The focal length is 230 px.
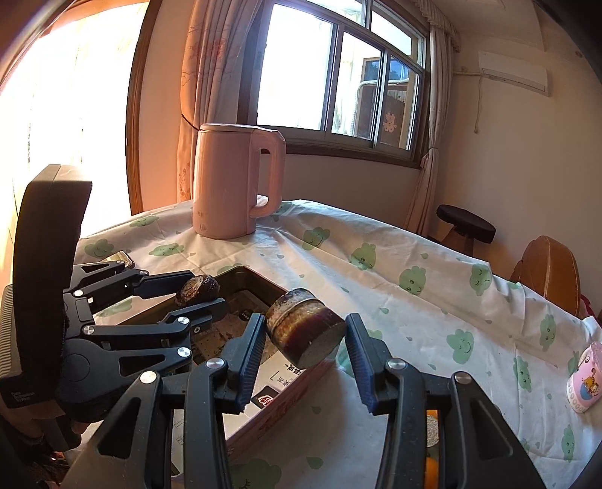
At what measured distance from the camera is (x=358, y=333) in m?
0.095

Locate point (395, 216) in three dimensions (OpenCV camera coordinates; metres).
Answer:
(0.887, -0.414, 2.089)

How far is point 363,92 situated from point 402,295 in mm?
1725

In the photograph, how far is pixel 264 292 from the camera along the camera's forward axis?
0.279m

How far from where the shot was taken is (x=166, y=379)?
6.6cm

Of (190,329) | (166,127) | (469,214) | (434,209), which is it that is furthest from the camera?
(434,209)

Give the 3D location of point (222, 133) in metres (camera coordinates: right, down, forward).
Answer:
(-0.138, -0.214, 0.334)

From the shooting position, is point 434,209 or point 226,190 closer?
point 226,190

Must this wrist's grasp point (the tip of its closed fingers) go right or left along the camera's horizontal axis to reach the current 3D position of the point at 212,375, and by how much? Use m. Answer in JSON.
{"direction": "left", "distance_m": 0.032}

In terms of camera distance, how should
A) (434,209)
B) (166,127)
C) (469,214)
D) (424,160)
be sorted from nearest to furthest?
(166,127) → (469,214) → (424,160) → (434,209)

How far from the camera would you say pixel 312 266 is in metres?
0.363

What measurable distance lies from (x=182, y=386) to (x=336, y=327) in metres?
0.069

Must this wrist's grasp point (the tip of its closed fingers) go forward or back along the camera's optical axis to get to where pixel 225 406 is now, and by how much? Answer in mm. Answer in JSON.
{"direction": "back", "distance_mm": 68}

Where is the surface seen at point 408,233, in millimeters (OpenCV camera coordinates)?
(190, -47, 389)

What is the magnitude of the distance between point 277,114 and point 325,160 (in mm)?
424

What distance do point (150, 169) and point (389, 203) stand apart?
1.858 m

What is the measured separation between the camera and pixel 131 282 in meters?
0.140

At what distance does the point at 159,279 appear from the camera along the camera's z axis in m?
0.156

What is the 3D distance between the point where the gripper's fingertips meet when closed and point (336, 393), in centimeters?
11.2

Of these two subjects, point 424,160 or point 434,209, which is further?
point 434,209

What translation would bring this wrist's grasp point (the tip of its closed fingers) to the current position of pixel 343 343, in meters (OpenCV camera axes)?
(0.043, 0.057, 0.112)

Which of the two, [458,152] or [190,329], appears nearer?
[190,329]

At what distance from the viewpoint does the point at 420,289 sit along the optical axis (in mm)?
333

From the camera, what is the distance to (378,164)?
1647 millimetres

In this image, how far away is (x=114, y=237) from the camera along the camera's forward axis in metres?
0.338

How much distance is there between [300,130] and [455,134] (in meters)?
1.785

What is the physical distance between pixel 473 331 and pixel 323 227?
319mm
